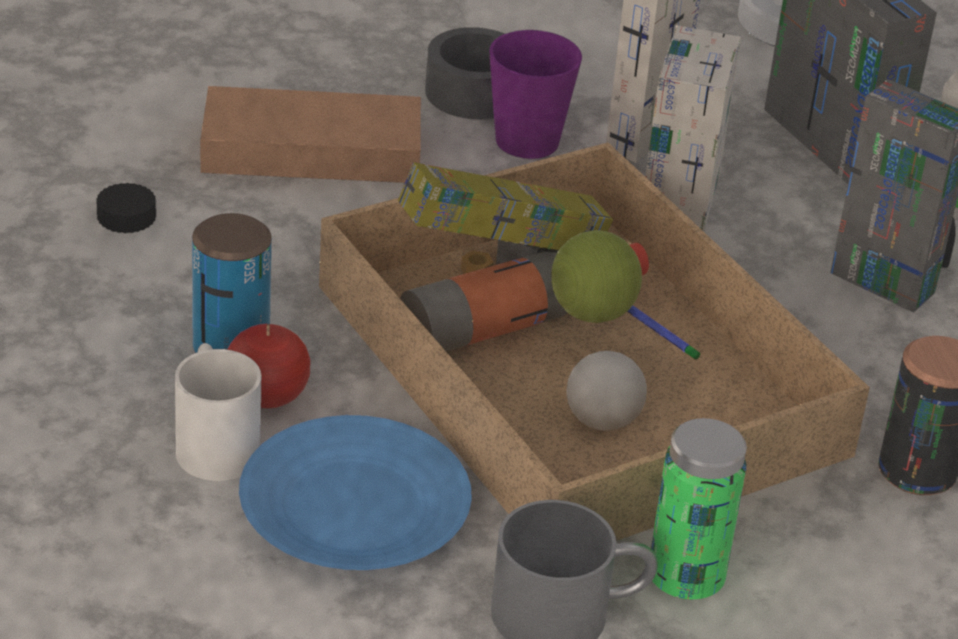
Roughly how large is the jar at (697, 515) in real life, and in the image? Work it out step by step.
True size: about 14.6 cm
Edges: (684, 599), (712, 419)
Size in pixels = sqrt((712 - 684)^2 + (599 - 419)^2) = 182 px
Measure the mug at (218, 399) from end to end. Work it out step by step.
True size: about 10.5 cm
Edges: (218, 349), (218, 480)
Size in pixels = 480 - 349 = 131 px
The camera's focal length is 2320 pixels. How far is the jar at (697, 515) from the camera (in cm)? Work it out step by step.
Depth = focal length * true size / size in pixels = 2320 * 14.6 / 182 = 186.1 cm
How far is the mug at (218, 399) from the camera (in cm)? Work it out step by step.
Depth = focal length * true size / size in pixels = 2320 * 10.5 / 131 = 186.0 cm
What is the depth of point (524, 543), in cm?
177.9
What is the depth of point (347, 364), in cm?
200.0
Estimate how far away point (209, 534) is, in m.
1.819
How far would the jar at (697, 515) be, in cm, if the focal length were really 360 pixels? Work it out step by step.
Depth = focal length * true size / size in pixels = 360 * 14.6 / 182 = 28.9 cm
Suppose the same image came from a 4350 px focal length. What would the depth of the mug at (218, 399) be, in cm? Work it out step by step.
Depth = focal length * true size / size in pixels = 4350 * 10.5 / 131 = 348.7 cm
